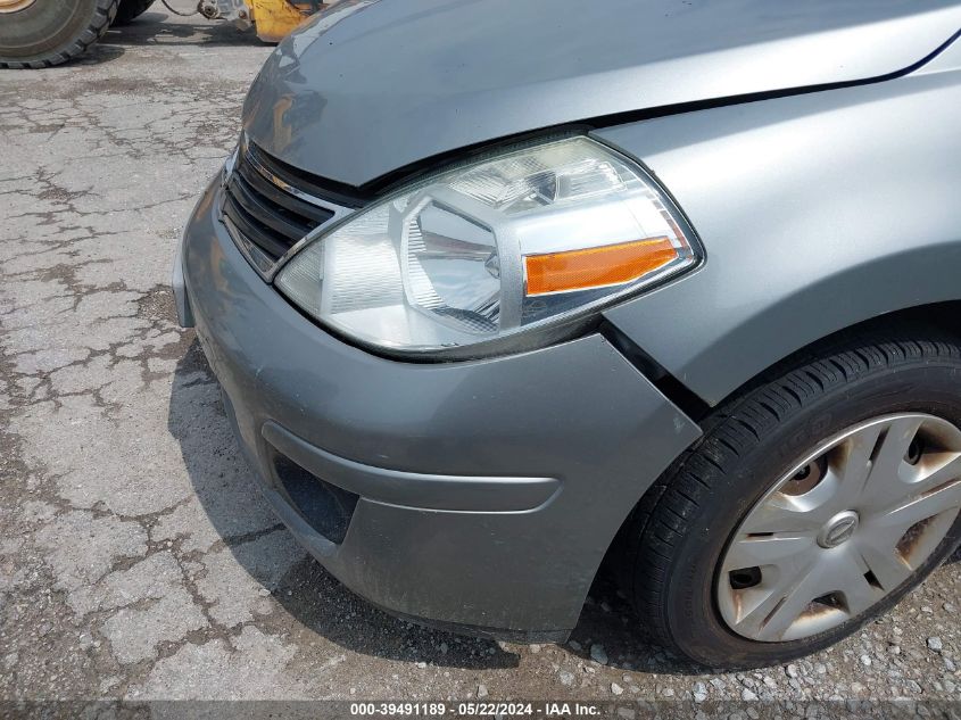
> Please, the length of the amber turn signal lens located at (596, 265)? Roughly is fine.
Around 0.2 meters
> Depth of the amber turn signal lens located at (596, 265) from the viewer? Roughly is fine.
Around 1.6 meters
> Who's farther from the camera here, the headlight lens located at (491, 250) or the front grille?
The front grille
